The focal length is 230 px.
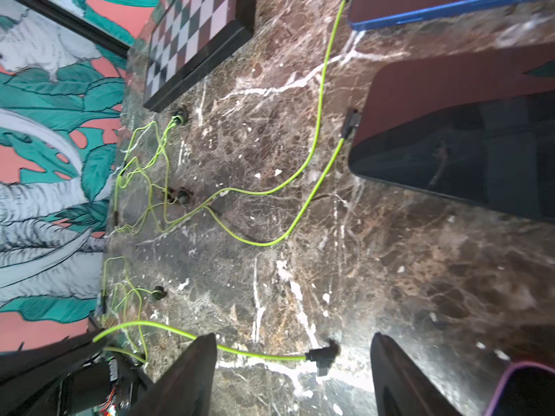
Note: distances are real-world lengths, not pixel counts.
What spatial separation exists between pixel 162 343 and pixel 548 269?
0.402 meters

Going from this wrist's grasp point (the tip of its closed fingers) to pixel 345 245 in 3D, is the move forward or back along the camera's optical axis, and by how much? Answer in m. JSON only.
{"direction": "forward", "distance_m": 0.067}

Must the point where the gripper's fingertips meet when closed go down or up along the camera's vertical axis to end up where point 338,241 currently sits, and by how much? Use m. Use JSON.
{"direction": "up", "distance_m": 0.030}

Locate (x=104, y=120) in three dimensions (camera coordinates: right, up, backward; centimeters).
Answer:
(-49.8, 23.5, -71.1)

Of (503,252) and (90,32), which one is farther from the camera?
(90,32)

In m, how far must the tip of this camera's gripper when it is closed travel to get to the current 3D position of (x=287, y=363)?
0.109

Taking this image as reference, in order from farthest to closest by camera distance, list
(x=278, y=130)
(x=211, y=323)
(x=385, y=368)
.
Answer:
1. (x=211, y=323)
2. (x=278, y=130)
3. (x=385, y=368)

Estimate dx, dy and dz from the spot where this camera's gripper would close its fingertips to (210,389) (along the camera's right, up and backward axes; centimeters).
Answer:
(-3.1, -1.1, 0.5)

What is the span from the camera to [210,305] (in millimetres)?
266

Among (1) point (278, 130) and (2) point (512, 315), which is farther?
(1) point (278, 130)

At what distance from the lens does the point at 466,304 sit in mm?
111

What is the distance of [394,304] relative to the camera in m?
0.134

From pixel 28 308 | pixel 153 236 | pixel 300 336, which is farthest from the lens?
pixel 28 308

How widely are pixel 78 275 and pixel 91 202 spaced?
0.608 ft

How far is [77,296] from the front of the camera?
64.2 centimetres

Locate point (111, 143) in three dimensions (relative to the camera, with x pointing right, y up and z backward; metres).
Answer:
(-0.484, 0.176, -0.720)

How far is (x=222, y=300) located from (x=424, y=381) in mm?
218

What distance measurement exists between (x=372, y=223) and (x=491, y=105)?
0.270 ft

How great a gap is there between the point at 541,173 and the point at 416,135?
0.056 meters

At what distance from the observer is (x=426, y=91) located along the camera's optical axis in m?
0.132

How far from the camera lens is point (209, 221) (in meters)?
0.292

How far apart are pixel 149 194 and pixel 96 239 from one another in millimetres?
372

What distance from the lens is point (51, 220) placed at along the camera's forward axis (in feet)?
2.025

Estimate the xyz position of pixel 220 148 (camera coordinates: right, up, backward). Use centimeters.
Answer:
(-6.9, 6.8, -29.5)

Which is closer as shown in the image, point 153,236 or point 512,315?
point 512,315

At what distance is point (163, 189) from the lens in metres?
0.380

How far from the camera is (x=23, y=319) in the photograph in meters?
0.575
